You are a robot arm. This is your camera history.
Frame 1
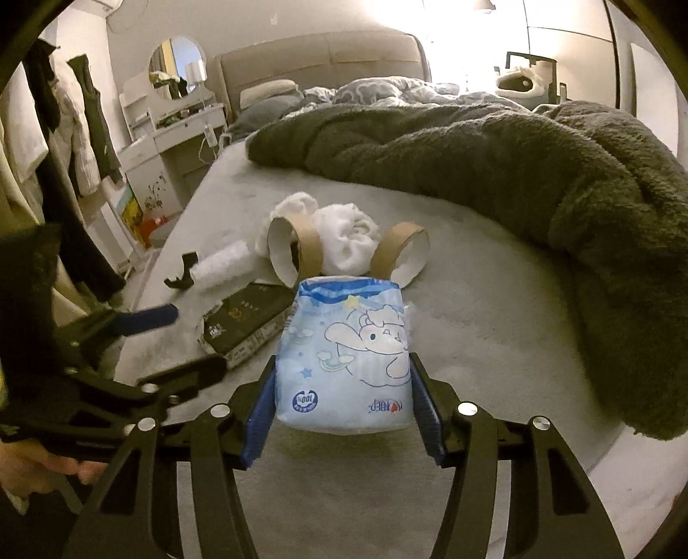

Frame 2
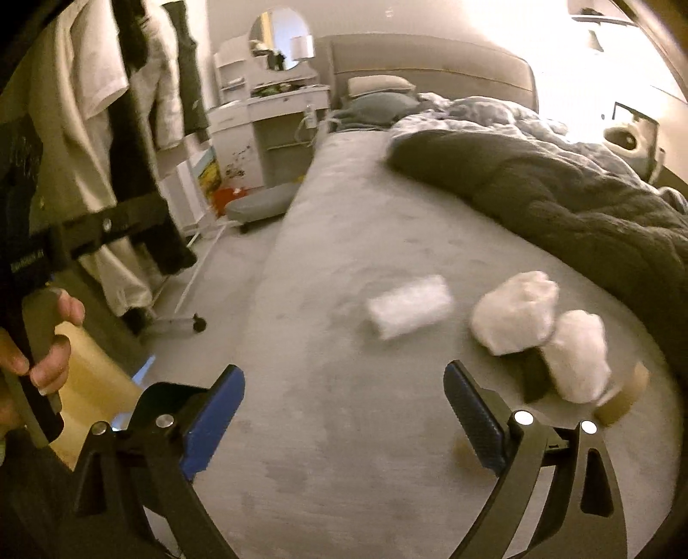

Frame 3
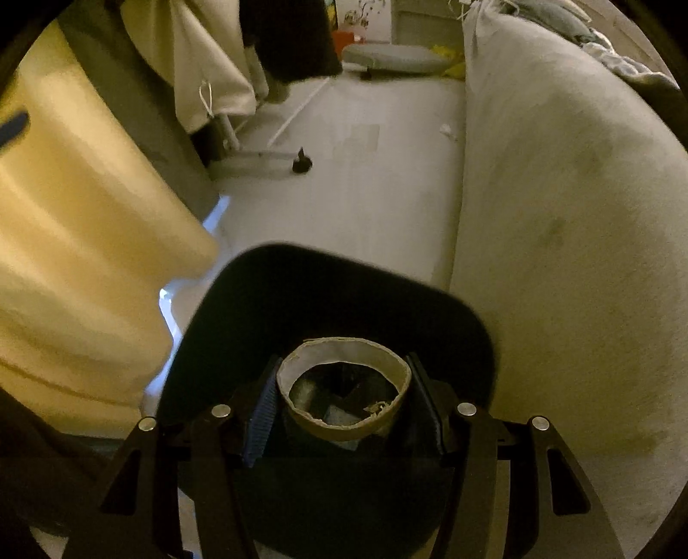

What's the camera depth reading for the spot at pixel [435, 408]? 74 mm
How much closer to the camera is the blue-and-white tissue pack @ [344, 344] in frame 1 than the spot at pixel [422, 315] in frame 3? 79 mm
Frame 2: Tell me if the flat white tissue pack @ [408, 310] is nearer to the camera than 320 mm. yes
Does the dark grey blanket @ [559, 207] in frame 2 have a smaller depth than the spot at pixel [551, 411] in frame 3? no
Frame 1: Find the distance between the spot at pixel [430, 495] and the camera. 95 mm
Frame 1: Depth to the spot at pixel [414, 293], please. 193 mm
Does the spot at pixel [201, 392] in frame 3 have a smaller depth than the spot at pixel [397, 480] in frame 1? no
